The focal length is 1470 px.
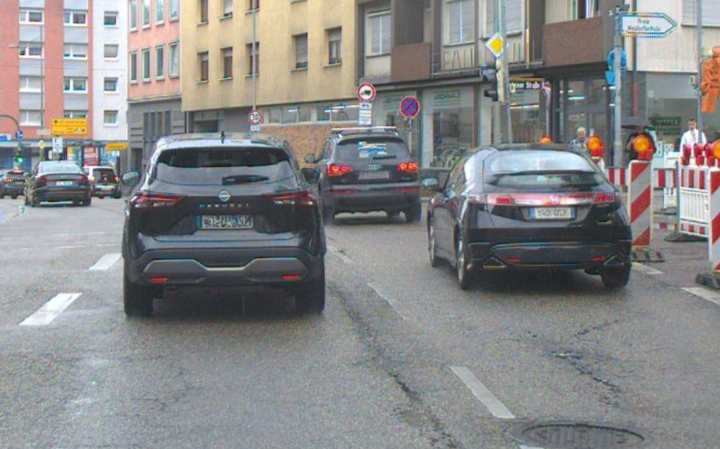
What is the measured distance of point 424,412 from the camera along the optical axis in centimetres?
875

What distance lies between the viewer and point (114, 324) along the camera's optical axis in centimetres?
1252

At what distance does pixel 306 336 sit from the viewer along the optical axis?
12.1 m

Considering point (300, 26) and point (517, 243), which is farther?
point (300, 26)

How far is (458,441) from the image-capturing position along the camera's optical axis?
789cm

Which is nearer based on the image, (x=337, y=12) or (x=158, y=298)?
(x=158, y=298)

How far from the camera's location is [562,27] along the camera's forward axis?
42.7 meters

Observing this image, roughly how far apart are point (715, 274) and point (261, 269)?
19.1 feet

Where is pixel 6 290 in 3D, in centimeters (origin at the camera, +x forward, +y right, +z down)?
(1574, -383, 69)

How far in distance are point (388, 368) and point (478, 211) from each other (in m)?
4.66

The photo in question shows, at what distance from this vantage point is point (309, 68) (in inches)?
2335

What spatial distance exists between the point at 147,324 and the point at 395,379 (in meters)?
3.55

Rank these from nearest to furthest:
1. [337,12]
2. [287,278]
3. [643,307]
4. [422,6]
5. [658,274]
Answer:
[287,278], [643,307], [658,274], [422,6], [337,12]

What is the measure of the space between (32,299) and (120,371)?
4964 mm

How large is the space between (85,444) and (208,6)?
6363cm

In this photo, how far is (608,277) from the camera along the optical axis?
48.2 feet

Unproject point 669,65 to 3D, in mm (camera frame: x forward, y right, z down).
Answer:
(41640, 8679, -4260)

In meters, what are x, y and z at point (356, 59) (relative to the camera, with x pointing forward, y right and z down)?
(55.56, -0.15, -5.97)

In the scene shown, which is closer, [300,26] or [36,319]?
[36,319]

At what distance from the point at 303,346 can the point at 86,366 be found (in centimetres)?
186

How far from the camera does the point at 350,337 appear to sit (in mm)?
12212

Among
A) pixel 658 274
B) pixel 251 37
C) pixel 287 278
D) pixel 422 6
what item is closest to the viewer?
pixel 287 278

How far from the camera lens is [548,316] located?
1312cm
